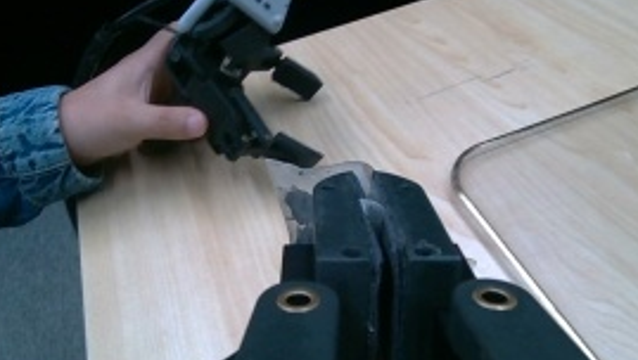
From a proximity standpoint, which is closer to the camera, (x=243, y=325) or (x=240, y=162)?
(x=243, y=325)

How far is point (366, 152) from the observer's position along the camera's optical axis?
39.7cm

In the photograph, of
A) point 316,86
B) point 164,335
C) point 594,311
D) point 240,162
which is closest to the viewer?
point 594,311

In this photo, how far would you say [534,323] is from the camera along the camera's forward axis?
0.064 m

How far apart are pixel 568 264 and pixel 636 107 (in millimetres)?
167

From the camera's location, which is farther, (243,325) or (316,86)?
(316,86)

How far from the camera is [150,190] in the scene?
398 millimetres

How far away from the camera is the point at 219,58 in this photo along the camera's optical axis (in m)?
0.349

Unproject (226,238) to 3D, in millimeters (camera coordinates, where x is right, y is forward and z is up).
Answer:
(-63, 355, -40)

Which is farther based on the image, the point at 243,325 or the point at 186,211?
the point at 186,211

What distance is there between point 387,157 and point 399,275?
0.314m

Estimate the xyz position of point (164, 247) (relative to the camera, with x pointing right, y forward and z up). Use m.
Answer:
(-0.106, 0.355, -0.047)

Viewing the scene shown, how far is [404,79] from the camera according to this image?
45.8 centimetres

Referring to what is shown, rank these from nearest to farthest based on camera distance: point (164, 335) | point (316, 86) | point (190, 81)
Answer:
point (164, 335)
point (190, 81)
point (316, 86)

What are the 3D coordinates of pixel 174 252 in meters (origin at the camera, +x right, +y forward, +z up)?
(-0.099, 0.352, -0.049)

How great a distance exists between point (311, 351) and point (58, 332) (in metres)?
1.225

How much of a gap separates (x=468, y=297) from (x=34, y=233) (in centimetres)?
147.2

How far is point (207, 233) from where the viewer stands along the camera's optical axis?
359 mm

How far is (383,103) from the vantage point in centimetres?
43.9

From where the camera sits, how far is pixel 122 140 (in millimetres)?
378

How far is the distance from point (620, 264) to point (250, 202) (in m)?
0.240

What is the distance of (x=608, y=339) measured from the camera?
0.887 ft
